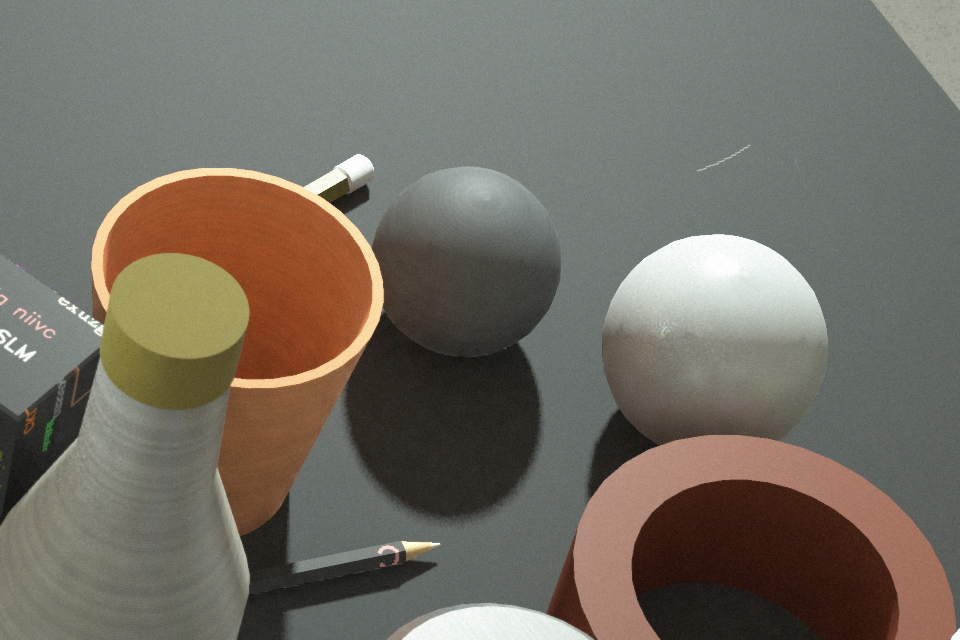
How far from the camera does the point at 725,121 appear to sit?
47.01 inches

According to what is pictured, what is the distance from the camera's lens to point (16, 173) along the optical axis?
1.11 meters

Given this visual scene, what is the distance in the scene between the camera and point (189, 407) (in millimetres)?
783

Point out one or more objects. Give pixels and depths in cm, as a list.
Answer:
- ball (714, 342): 104.6 cm

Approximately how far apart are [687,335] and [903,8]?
1518 mm

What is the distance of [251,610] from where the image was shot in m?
1.02

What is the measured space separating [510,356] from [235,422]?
5.77 inches

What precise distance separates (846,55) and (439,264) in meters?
0.23

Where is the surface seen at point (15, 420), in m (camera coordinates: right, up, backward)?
(-0.107, -0.023, -0.839)

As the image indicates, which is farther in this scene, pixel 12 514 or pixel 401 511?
pixel 401 511

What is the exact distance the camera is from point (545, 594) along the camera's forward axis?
41.23 inches

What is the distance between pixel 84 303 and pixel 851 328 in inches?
9.49

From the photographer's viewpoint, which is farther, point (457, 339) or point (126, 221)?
point (457, 339)

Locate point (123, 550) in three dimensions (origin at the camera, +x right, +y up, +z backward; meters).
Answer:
(-0.079, -0.051, -0.812)

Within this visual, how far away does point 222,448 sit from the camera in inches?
39.04

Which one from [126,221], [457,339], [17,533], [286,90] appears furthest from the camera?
[286,90]

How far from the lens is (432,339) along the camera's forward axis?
1.07 m

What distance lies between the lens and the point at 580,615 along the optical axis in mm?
986
